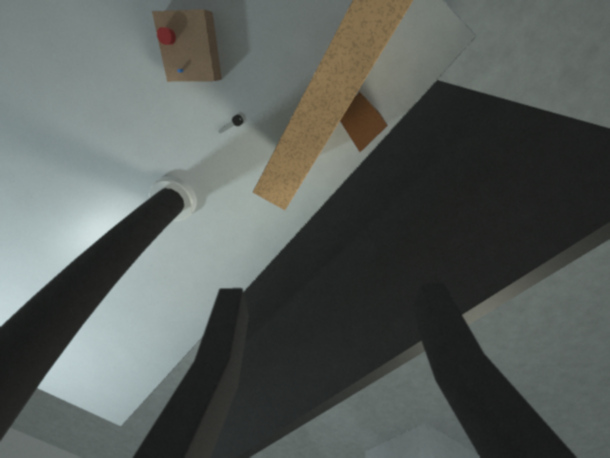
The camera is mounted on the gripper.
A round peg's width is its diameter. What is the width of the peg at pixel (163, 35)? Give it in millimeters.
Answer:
21 mm
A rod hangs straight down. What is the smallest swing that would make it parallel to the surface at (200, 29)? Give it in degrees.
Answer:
90°
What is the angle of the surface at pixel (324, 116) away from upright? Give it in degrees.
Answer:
90°
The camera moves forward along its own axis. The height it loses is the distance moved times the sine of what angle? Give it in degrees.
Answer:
60°
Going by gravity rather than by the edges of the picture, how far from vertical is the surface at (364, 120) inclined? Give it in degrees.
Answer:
27°
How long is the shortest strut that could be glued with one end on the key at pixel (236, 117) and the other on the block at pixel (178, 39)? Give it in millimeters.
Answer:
57 mm
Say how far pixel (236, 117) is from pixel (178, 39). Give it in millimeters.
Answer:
134 mm
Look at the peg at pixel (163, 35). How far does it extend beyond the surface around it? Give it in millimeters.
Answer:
14 mm
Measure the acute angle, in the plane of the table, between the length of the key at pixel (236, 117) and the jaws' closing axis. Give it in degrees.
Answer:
27°
